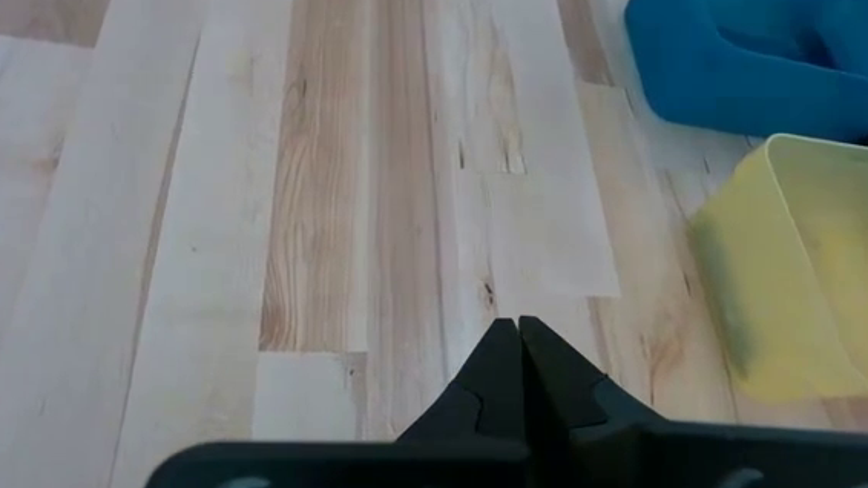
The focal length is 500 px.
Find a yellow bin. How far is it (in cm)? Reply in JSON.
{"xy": [816, 227], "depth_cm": 31.8}
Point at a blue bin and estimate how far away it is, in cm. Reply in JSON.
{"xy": [727, 80], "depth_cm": 29.2}
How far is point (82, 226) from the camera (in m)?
0.20
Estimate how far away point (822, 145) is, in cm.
25.2
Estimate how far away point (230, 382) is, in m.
0.19
